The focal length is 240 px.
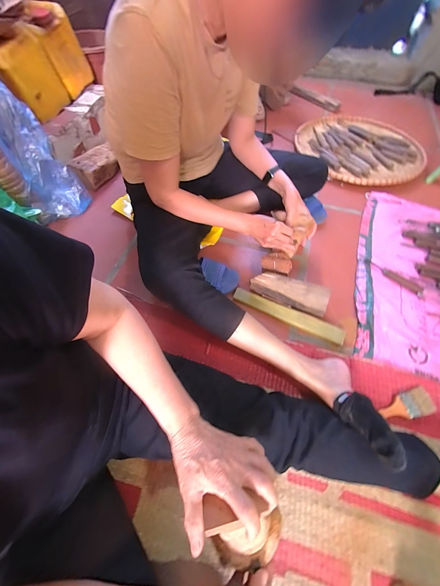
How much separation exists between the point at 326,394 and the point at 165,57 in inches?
24.86

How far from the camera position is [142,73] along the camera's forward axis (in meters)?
0.391

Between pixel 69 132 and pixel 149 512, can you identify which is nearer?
pixel 149 512

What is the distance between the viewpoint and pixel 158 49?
1.188 feet

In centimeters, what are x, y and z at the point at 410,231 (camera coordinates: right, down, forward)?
(59.9, -19.4, 74.4)

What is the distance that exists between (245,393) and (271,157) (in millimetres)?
664

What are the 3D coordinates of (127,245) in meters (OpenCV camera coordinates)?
(-0.284, -0.146, 0.728)

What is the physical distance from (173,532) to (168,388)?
0.281 m

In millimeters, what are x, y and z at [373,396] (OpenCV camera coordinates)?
(330, 224, 509)

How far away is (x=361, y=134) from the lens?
1017 mm

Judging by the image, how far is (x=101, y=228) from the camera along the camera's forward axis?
76.7cm

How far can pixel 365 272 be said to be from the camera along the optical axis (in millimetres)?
662

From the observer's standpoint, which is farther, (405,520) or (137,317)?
(405,520)

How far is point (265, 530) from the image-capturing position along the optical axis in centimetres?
35.5

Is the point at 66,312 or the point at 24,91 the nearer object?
the point at 66,312

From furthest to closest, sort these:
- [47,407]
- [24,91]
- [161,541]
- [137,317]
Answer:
[24,91] > [161,541] > [137,317] > [47,407]

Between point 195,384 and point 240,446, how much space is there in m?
0.121

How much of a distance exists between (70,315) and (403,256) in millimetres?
841

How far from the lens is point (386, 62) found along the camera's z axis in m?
1.239

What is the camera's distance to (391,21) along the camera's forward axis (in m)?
1.216

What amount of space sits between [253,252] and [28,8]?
38.76 inches

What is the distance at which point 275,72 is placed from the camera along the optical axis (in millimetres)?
1456

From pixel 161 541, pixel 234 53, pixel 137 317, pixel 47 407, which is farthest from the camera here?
pixel 234 53
